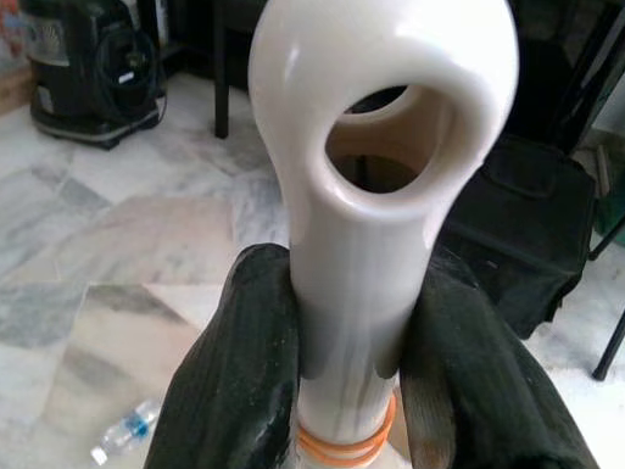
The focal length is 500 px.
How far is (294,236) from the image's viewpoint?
7.0 centimetres

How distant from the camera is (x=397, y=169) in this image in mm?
69

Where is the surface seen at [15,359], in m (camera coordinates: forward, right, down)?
(0.873, -0.530, 0.224)

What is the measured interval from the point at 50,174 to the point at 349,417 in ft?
4.37

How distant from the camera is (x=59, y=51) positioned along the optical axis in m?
1.20

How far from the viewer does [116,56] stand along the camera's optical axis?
1.22 m

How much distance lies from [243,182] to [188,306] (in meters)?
0.44

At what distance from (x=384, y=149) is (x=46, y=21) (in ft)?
4.46

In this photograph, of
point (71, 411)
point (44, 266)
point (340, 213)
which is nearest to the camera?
point (340, 213)

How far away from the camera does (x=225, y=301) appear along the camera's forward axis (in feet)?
0.26

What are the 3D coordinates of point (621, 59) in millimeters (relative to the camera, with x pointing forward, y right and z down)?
(1147, 713, -405)

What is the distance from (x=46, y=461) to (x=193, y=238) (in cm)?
53.6

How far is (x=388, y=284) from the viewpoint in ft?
0.23

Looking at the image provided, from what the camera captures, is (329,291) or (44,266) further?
(44,266)

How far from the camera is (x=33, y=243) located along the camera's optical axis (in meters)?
1.06

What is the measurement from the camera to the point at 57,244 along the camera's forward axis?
3.520ft

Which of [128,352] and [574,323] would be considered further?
[574,323]

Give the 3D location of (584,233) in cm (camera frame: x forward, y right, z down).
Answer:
(100.7, 55.1, -0.3)

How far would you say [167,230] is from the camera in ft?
3.79

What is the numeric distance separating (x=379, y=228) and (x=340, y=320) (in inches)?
0.77

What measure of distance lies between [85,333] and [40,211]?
0.38 m

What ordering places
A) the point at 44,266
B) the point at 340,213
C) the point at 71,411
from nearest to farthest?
the point at 340,213 < the point at 71,411 < the point at 44,266

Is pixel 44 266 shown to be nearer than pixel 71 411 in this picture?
No
